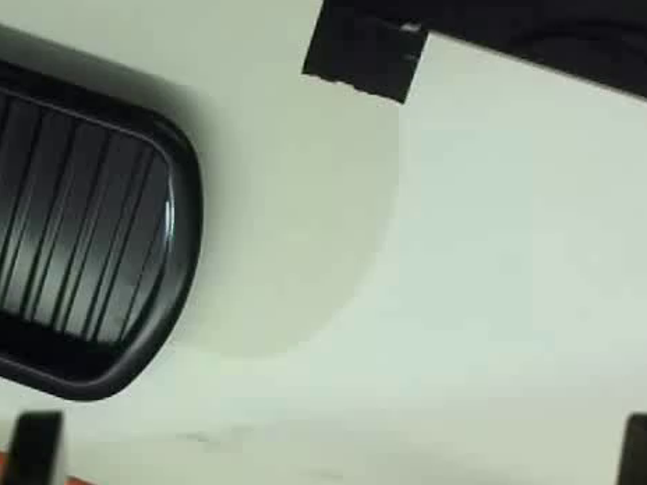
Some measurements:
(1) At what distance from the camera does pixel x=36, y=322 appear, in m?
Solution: 0.517 meters.
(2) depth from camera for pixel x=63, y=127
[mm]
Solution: 493 millimeters.
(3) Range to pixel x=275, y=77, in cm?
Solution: 49.5 centimeters.
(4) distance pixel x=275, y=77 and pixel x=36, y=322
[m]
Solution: 0.174 meters.
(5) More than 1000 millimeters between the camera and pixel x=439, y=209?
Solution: No.
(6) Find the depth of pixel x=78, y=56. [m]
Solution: 0.490 meters.
